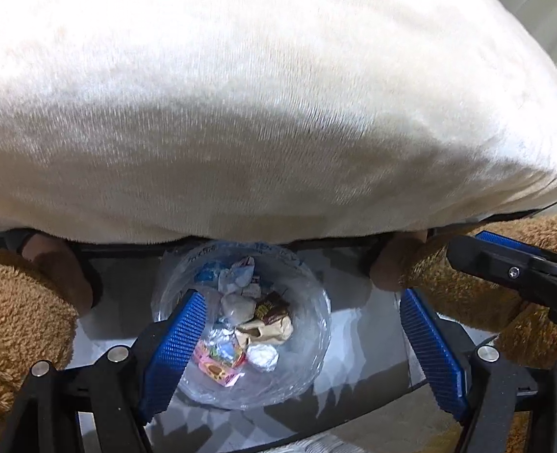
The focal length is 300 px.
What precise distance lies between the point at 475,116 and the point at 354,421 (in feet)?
1.505

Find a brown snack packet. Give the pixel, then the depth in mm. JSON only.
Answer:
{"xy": [271, 311], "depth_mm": 507}

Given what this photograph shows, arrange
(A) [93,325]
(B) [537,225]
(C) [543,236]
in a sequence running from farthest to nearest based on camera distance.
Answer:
1. (A) [93,325]
2. (B) [537,225]
3. (C) [543,236]

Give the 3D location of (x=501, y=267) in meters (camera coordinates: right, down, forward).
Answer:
(0.100, 0.020, 0.109)

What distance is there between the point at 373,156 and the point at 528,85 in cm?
29.5

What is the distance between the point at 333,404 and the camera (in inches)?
20.41

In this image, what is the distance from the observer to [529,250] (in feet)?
0.496

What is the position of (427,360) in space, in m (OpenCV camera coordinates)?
(0.050, 0.047, 0.087)

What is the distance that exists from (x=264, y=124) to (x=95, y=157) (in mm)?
86

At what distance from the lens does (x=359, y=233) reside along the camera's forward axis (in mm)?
295

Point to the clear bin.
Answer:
(313, 359)

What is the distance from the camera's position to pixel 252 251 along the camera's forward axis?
0.472 m

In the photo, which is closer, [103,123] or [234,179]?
[103,123]

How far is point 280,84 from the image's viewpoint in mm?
133

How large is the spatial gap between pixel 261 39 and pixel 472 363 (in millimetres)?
158

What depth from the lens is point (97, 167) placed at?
0.133 m

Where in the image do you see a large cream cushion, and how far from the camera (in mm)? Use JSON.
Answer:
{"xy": [229, 74], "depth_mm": 123}

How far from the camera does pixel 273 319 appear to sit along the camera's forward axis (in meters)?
0.501

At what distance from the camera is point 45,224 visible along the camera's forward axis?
0.165 metres

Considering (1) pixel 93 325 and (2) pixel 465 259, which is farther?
(1) pixel 93 325
